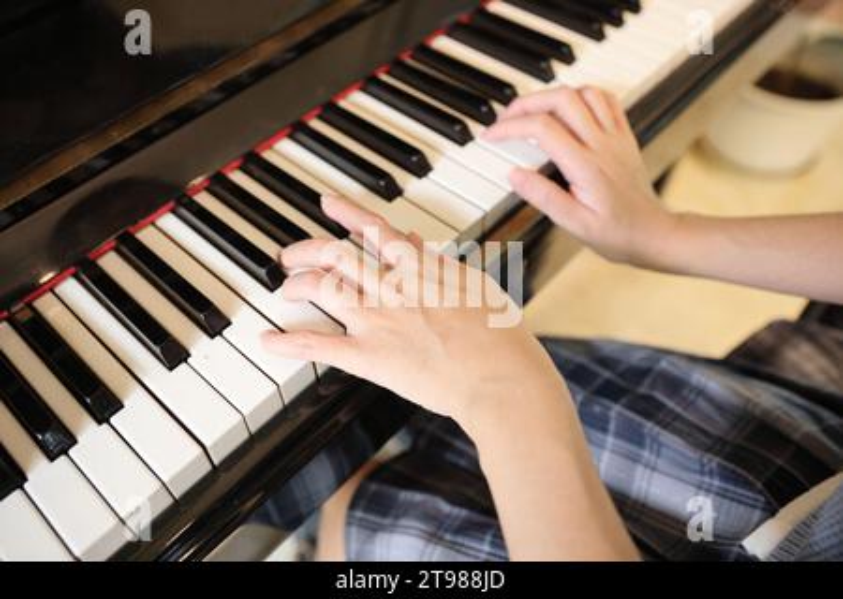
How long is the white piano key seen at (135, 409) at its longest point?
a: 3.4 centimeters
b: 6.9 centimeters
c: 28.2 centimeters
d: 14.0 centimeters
d
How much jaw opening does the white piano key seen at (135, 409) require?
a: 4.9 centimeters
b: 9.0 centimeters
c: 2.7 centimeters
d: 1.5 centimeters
c
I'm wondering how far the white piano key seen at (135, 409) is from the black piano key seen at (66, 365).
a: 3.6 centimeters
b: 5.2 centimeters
b
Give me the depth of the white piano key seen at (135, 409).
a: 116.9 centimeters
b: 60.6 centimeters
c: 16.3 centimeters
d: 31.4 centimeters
b
